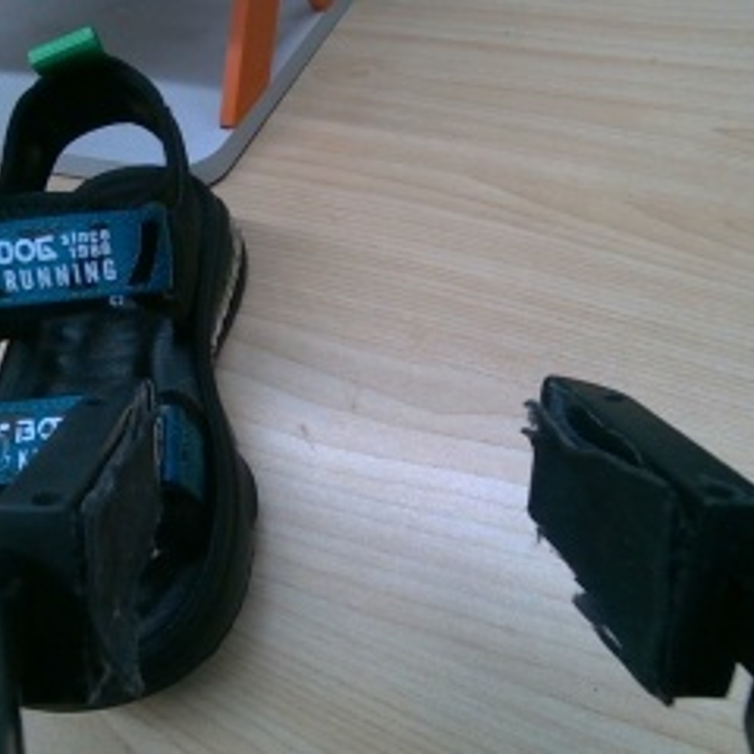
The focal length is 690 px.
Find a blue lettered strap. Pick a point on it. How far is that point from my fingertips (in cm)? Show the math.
Where the fingertips would meet: at (341, 416), depth ~ 11.2 cm
Blue lettered strap: at (83, 256), depth ~ 15.3 cm
Ahead = object depth - fingertip depth = 15.3 - 11.2 = 4.1 cm
Right of the fingertips ~ -5.5 cm
Down from the fingertips ~ -3.3 cm
Total distance = sqrt(ahead**2 + right**2 + down**2) = sqrt(4.1**2 + (-5.5)**2 + (-3.3)**2) = 7.6 cm
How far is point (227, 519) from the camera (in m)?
0.17
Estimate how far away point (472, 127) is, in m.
0.30
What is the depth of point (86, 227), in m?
0.15
